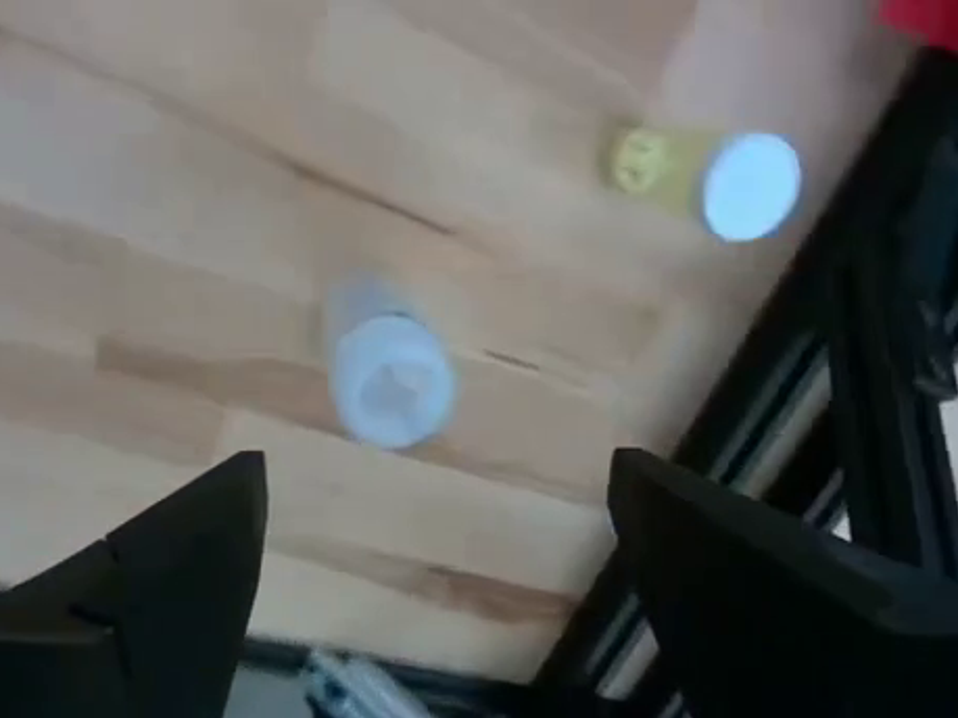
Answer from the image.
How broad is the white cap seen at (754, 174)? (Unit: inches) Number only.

1.0

